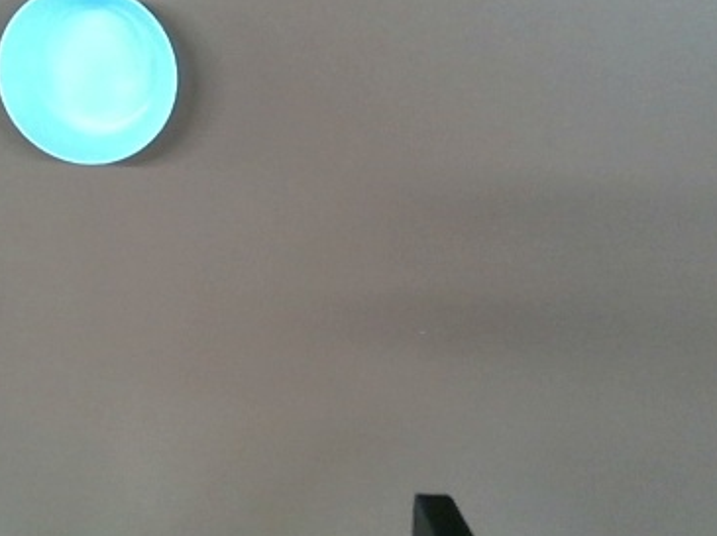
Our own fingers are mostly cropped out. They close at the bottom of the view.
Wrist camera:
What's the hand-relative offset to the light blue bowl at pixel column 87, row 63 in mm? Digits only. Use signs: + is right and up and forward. -99, +137, +400
